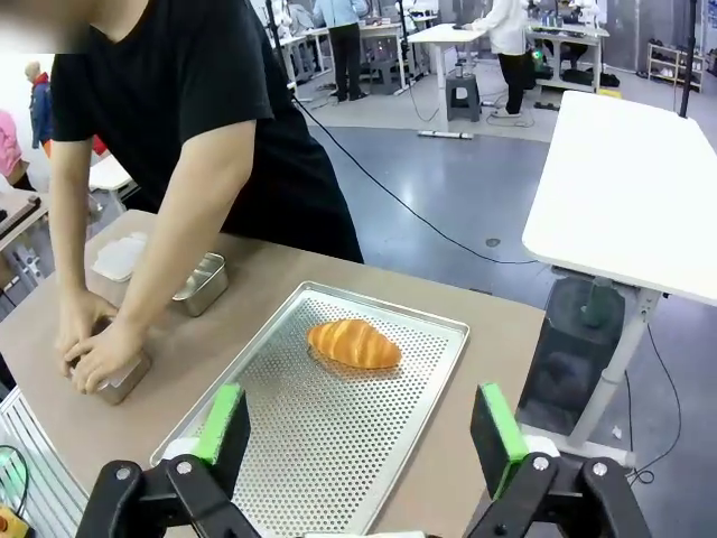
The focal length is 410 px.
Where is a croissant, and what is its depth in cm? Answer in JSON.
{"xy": [352, 342], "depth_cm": 54.5}
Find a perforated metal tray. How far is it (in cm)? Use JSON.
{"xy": [337, 428], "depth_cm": 49.5}
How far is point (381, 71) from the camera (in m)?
4.835
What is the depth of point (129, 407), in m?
0.560
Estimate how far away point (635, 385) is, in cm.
129.8
